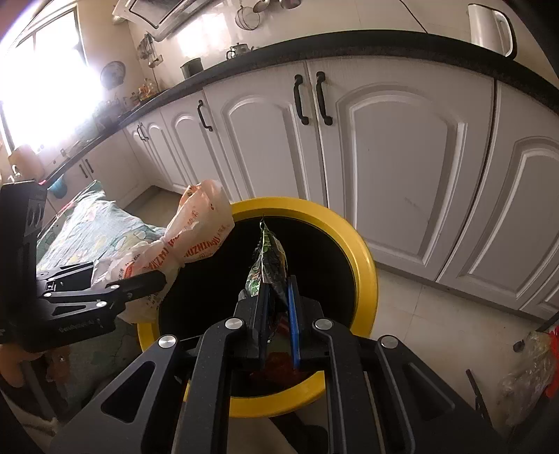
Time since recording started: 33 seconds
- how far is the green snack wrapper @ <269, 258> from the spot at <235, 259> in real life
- ~218 millimetres
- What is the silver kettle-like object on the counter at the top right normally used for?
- Boiling or pouring water
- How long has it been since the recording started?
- It has been 33 seconds since the recording started.
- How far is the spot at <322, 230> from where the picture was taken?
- Depth: 259 millimetres.
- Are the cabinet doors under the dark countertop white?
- Yes, they are white
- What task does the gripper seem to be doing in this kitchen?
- Putting trash into a bin
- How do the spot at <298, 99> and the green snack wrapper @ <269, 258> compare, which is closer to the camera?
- I'd say the green snack wrapper @ <269, 258>.
